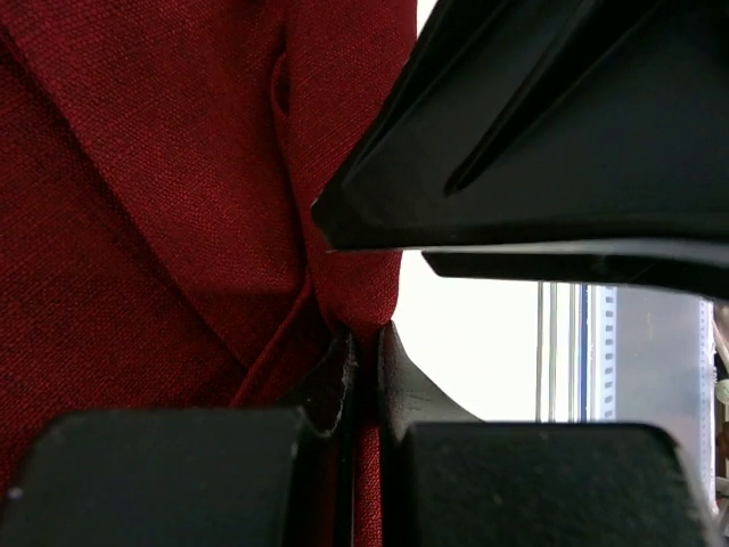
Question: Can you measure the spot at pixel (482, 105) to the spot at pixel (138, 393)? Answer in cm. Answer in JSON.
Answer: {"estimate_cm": 10.3}

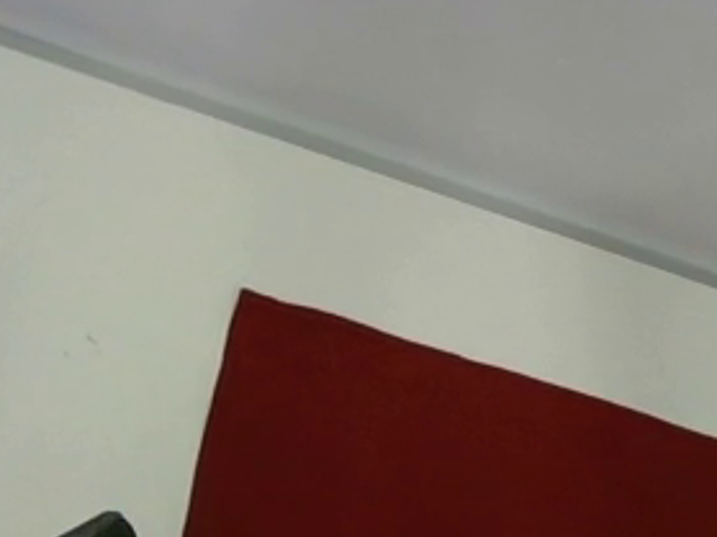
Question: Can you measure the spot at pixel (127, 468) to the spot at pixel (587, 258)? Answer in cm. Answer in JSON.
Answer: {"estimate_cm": 44.2}

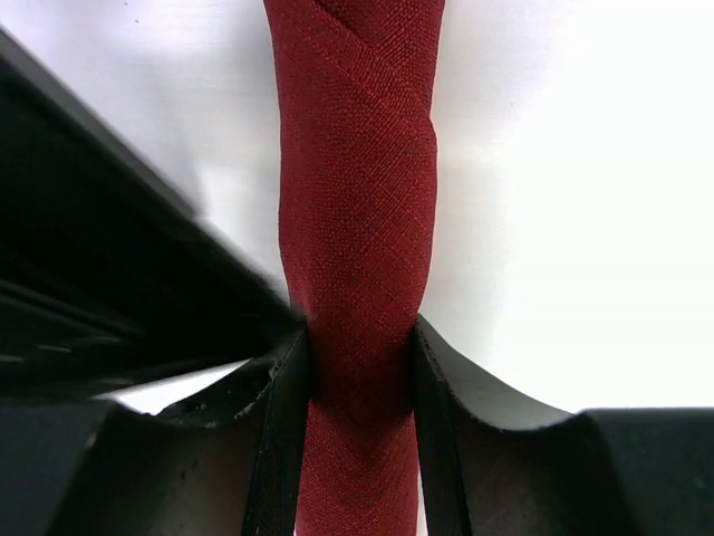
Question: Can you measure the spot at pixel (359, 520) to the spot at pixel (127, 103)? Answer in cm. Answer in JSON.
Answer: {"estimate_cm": 17.4}

